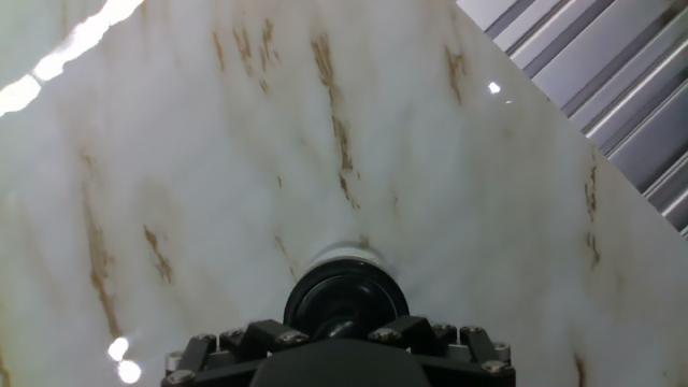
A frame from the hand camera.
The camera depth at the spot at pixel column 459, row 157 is 35.5 centimetres.
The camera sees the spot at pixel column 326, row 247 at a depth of 35.5 centimetres.
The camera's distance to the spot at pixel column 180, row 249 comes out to 35.4 centimetres.
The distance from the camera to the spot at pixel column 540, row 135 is 35.5 centimetres.
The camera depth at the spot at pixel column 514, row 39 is 35.8 centimetres.
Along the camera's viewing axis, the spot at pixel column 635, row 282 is 35.3 centimetres out.
